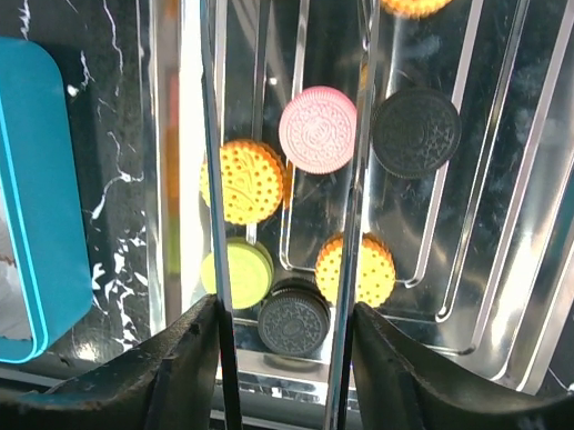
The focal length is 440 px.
### Would the gripper have to move left or right to meet the pink cookie at 319,121?
Right.

### Tell me the along-axis distance from the gripper's tips to the orange cookie at 252,169.
About 11.4 centimeters.

### is it lined up with the orange cookie at 252,169 within 2.2 centimeters or not
Reply YES or NO.
NO.

### How far is the pink cookie at 319,121 in front of your fingers, counting only the gripper's forward direction?
About 12.5 centimeters.

